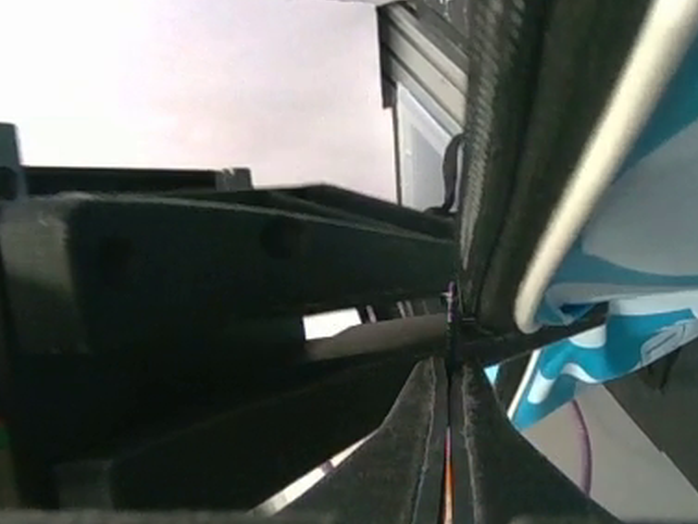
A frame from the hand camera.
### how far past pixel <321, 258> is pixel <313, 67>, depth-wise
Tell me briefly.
55.2 cm.

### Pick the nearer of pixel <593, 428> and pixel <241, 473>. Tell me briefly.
Should be pixel <241, 473>.

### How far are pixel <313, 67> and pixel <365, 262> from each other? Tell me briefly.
Approximately 57.4 cm.

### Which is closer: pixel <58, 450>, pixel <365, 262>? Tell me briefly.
That's pixel <58, 450>.

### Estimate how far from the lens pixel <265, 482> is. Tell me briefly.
Approximately 14.5 cm.

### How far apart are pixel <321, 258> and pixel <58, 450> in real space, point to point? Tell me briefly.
That's roughly 5.4 cm.

